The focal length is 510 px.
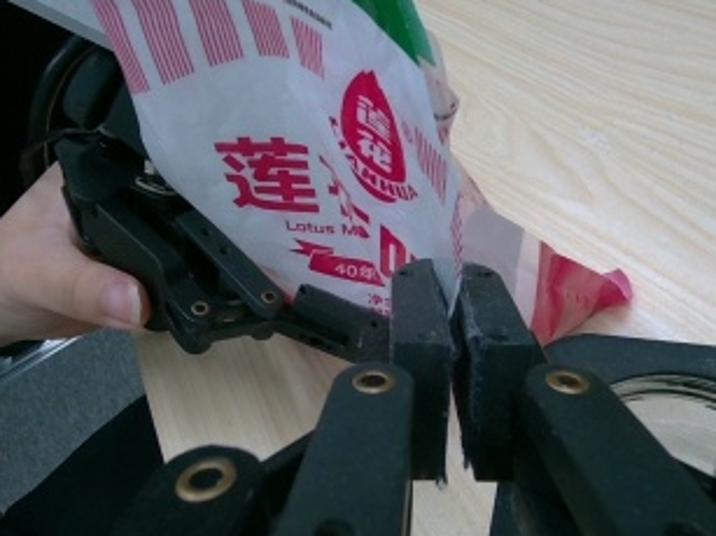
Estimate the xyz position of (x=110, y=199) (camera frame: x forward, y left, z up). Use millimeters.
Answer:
(172, 80, 23)

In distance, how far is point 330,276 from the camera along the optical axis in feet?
0.548

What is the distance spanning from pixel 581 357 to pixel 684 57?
0.887 feet

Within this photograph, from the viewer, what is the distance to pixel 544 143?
0.928ft

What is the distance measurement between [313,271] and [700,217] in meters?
0.181

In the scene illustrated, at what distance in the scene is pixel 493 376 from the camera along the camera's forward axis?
0.074m

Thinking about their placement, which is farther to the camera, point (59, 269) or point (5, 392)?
point (5, 392)

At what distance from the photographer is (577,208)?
24.6 centimetres

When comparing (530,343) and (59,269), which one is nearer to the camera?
(530,343)

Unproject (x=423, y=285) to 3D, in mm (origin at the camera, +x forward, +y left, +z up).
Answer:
(94, -12, -3)

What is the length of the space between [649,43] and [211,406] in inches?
13.23

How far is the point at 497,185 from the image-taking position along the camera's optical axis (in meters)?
0.274

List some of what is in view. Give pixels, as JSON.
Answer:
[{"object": "white-and-red bag", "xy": [304, 166]}]

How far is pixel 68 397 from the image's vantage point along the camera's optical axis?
46.06 inches

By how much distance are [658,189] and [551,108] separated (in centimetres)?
9.1

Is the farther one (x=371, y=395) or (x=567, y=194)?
(x=567, y=194)

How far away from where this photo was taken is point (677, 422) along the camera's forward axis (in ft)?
0.387

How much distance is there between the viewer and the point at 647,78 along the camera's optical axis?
289 millimetres
